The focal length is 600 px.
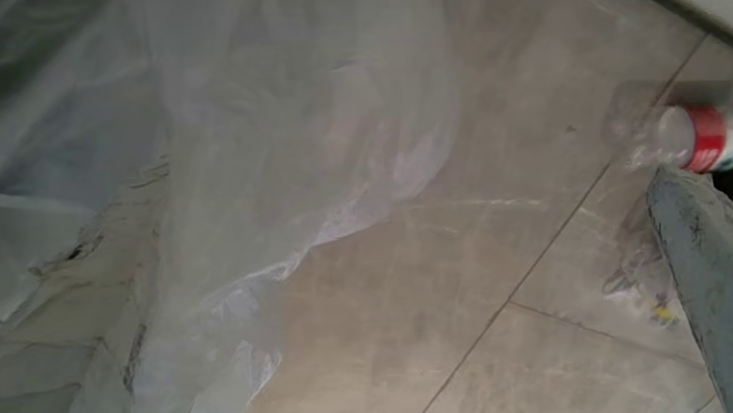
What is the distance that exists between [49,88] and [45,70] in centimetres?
1.5

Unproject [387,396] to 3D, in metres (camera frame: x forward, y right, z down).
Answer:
(0.778, 0.026, 0.245)

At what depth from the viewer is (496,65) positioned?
560 millimetres

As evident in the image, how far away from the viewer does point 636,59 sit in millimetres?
573

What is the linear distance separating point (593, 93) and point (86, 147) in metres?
0.473

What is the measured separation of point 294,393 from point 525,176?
0.391 metres

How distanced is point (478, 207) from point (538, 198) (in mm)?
65

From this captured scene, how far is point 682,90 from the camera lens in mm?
610

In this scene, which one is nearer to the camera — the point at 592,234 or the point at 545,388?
the point at 592,234

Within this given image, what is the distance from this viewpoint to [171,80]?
0.496 metres

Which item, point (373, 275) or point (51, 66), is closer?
point (51, 66)

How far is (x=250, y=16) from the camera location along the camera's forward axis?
18.71 inches

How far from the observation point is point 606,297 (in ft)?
2.379

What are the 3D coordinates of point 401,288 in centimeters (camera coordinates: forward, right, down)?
(68.6, 3.9, 9.3)

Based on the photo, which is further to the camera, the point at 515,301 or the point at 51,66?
the point at 515,301

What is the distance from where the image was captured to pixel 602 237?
2.225 ft

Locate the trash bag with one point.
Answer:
(244, 161)

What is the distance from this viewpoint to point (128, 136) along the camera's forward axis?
1.761 feet
